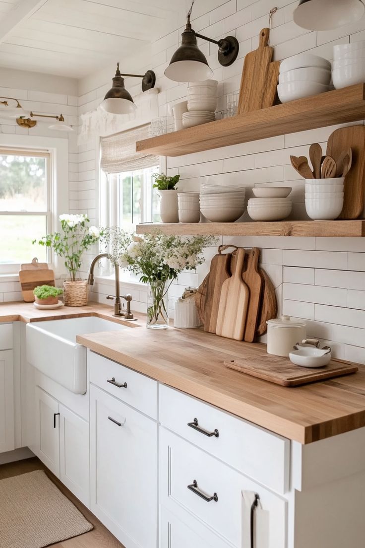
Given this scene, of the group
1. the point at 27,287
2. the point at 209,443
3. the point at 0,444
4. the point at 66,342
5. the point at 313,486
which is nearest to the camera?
the point at 313,486

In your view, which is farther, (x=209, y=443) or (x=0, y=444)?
(x=0, y=444)

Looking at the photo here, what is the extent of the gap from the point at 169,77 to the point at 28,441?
246 centimetres

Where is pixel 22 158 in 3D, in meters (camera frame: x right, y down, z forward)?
(-1.25, -0.90, 4.09)

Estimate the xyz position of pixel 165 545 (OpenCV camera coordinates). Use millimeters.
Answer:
(-64, 1044, 2020)

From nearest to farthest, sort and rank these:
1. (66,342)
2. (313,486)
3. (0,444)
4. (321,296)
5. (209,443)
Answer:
(313,486), (209,443), (321,296), (66,342), (0,444)

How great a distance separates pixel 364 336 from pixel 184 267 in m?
1.03

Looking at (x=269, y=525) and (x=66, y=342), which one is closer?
(x=269, y=525)

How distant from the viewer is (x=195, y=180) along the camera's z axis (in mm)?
2877

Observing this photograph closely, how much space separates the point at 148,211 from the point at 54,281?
1.08 metres

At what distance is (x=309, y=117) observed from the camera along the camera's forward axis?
194cm

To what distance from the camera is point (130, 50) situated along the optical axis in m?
3.48

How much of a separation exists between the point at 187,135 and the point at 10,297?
2.21 metres

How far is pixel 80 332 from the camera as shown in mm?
3664

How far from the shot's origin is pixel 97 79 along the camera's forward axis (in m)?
3.96

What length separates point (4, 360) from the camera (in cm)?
336

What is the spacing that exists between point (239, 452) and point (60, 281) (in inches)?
115

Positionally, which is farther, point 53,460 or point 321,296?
point 53,460

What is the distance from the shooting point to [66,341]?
2750mm

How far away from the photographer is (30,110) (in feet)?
13.2

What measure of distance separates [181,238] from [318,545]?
72.3 inches

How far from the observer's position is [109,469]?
7.91 ft

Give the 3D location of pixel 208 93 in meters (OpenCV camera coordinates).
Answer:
(0.12, -0.88, 2.55)
